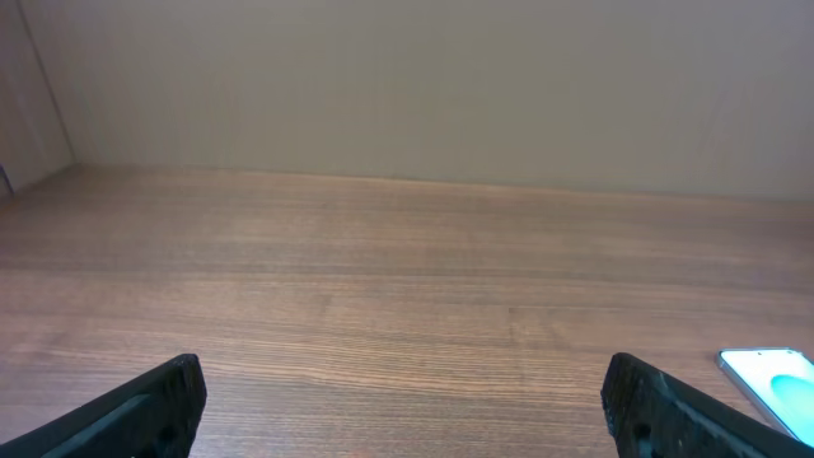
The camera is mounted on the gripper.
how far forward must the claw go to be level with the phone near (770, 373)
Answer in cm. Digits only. 16.2
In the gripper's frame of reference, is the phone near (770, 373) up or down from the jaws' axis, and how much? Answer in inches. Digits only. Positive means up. -6.4
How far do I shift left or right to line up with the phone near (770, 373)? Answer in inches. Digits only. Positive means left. -10.9
